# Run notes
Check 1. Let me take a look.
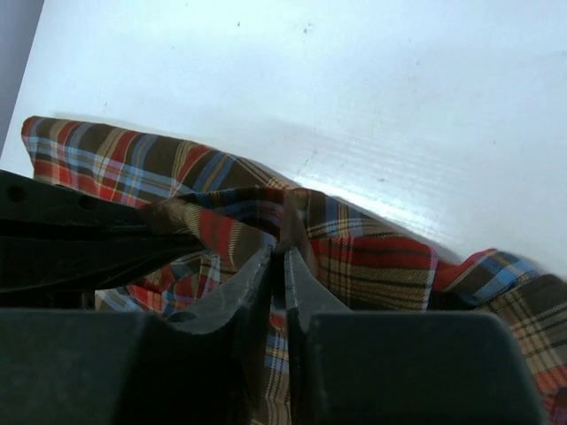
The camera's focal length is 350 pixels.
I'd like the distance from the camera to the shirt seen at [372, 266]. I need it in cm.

20 cm

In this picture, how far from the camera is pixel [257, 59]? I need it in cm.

31 cm

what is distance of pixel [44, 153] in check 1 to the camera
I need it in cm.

45 cm

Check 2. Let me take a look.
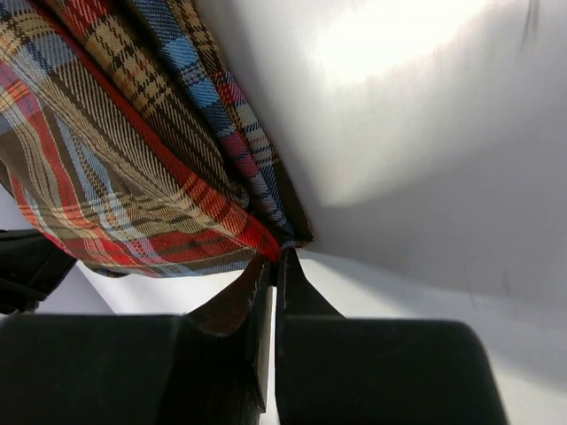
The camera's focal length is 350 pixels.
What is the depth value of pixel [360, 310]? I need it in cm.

15 cm

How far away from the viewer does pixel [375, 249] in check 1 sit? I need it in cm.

20 cm

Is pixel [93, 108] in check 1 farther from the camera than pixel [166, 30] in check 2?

Yep

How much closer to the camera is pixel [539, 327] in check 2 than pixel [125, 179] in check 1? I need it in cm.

26 cm

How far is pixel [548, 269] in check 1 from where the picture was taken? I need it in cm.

18 cm

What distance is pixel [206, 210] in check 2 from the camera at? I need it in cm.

13 cm

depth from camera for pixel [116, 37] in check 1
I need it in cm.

45 cm

